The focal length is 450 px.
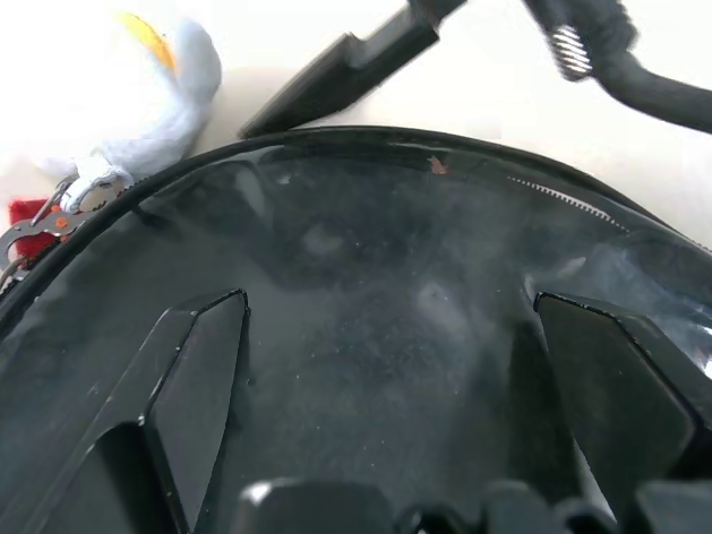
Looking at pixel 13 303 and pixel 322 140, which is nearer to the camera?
pixel 13 303

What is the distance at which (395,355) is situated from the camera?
0.341 feet

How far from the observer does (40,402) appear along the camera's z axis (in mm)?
91

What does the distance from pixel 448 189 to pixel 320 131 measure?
4.4 cm

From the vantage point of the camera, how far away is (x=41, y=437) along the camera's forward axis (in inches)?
3.33

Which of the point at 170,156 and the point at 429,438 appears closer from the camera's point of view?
the point at 429,438

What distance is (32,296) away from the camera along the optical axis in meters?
0.10

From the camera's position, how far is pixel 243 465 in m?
0.09

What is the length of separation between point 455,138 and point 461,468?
0.10 m

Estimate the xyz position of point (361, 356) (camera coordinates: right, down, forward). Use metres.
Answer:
(0.001, 0.021, 0.103)

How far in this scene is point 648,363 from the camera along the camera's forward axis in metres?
0.07

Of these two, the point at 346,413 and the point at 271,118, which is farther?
the point at 271,118

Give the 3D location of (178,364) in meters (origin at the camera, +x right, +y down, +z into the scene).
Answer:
(-0.027, 0.015, 0.068)

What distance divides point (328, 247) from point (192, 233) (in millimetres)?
38

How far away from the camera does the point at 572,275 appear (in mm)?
118

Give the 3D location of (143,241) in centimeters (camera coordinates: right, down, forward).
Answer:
(-5.8, -0.7, 12.1)

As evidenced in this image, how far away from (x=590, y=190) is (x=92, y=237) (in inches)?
5.58

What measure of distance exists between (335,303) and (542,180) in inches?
2.93

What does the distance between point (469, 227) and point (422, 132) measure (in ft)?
0.12

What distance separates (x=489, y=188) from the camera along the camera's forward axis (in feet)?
0.44

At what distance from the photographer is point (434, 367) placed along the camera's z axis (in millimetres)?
102
